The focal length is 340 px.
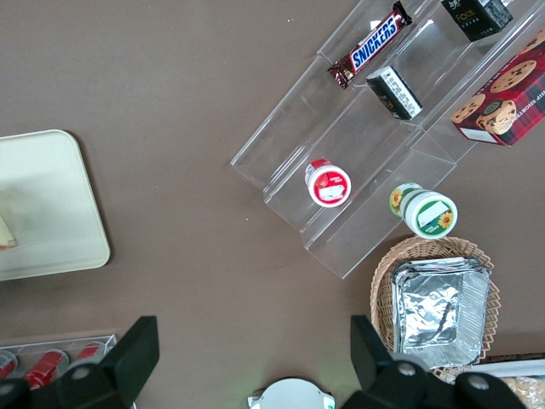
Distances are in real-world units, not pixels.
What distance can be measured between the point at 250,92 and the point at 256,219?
0.734ft

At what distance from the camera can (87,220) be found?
61.0 centimetres

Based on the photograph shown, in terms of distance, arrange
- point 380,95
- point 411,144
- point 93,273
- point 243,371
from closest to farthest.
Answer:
point 380,95 < point 411,144 < point 93,273 < point 243,371

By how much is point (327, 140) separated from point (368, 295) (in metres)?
0.323

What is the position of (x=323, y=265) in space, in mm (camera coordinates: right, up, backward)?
(88, -123, -656)

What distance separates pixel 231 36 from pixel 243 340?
0.571 metres

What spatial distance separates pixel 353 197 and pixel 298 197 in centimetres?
9.7

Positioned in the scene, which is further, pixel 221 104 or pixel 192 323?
pixel 192 323

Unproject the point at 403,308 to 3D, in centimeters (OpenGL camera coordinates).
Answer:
(22.7, -19.4, -61.4)

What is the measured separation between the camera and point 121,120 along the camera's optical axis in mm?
568

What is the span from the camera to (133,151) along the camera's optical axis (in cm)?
58.5

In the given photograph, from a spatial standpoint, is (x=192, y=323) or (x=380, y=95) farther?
(x=192, y=323)

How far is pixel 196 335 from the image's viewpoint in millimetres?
689

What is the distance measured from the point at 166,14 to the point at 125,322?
56.7cm

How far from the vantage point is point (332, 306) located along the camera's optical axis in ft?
2.245

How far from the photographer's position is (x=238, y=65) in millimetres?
549

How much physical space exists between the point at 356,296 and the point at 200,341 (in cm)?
33.0

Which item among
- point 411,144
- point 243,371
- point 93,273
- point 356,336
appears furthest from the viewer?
point 243,371

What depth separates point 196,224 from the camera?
62.4cm

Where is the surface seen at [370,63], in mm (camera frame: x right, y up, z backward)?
(143, 212, -520)

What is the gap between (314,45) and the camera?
1.788 ft

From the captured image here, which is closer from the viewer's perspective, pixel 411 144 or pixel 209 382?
pixel 411 144

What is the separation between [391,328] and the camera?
0.640 meters
